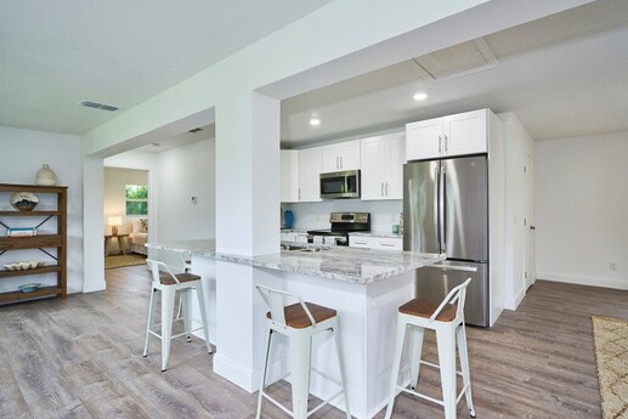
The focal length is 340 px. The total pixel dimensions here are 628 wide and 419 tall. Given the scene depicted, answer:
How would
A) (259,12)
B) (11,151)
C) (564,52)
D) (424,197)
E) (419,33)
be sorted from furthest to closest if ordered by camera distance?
1. (11,151)
2. (424,197)
3. (564,52)
4. (259,12)
5. (419,33)

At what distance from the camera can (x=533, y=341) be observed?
308cm

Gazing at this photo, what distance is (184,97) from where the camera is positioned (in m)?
3.01

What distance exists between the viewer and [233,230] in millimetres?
2534

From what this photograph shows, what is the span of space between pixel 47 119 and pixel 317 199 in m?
3.68

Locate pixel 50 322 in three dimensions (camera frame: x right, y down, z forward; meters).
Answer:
(-2.92, 1.25, 3.97)

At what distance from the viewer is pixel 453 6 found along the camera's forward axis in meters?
1.35

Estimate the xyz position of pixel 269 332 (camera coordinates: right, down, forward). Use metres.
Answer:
(-0.26, 0.71, 2.01)

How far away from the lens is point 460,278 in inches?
139

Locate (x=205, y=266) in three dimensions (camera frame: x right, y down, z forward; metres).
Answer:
(-1.01, 0.53, 3.26)

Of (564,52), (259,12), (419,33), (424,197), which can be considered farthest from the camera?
(424,197)

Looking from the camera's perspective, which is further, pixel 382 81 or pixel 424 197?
pixel 424 197

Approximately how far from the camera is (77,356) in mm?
3042

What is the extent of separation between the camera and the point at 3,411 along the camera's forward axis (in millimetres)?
2283

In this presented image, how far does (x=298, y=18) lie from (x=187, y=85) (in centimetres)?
140

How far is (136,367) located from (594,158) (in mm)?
6423

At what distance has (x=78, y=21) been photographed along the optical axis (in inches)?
81.8

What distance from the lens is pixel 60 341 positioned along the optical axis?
338 cm

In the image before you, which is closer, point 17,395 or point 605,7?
point 605,7

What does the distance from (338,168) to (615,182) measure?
414 centimetres

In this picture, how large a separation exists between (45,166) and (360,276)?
512 cm

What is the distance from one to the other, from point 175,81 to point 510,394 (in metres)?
3.56

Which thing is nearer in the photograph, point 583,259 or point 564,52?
point 564,52
